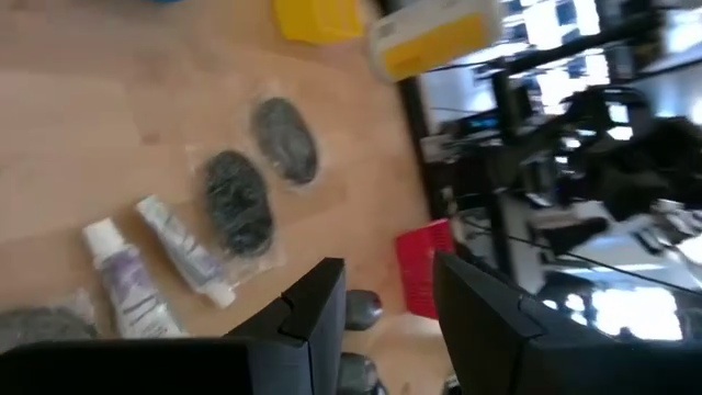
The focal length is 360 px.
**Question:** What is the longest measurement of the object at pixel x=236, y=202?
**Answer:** 3.7 inches

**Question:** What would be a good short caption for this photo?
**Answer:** Open gripper over a cluttered tabletop

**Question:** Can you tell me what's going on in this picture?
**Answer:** A dark gripper is open above a wooden-looking tabletop scattered with small tubes, dark oval items in clear wrapping, and red and yellow objects, with a cluttered, blurry room beyond.

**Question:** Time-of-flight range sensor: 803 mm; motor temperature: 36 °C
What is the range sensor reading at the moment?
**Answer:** 803 mm

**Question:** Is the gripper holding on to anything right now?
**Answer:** No, its jaws are open and nothing appears to be held between them.

